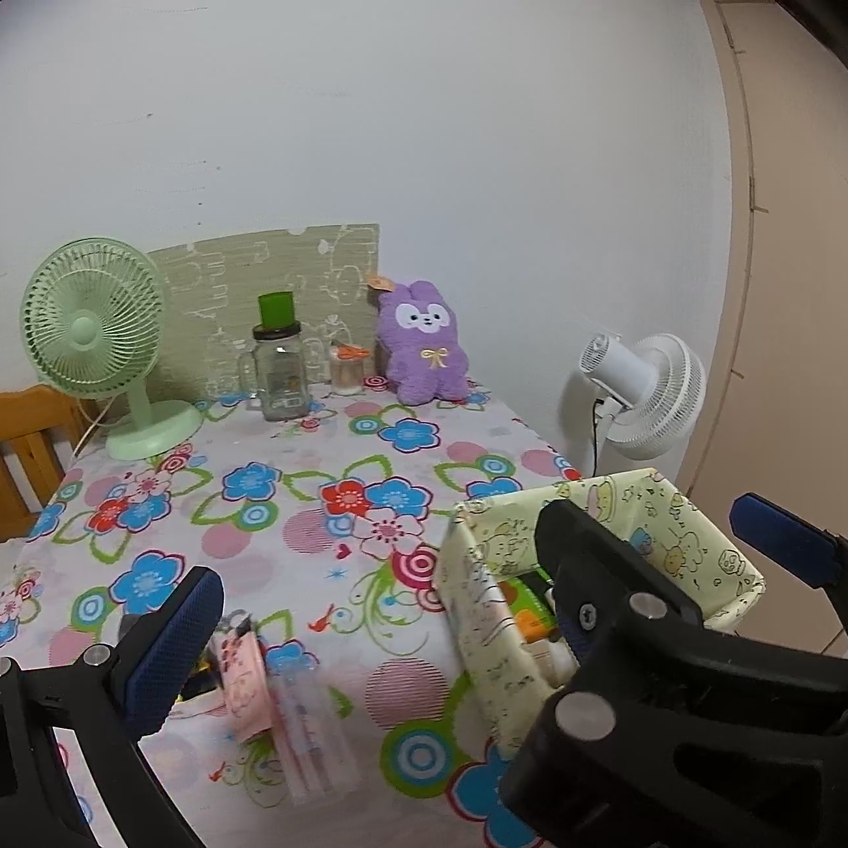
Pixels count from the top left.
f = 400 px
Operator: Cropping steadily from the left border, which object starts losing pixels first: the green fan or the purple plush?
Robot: the green fan
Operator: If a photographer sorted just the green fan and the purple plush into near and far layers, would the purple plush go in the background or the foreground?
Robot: the background
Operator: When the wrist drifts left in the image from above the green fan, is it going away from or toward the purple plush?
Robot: away from
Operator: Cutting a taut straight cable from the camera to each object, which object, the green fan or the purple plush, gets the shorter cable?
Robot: the green fan
